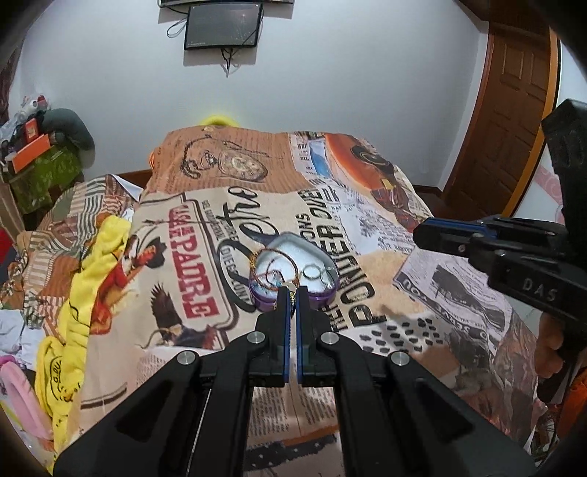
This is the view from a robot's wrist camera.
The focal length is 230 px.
depth to the point at (173, 230) (inches):
11.6
the point at (351, 82) → the point at (173, 230) length (inches):
56.4
the point at (226, 368)-to-point at (224, 317) depth gap (inches):
6.5
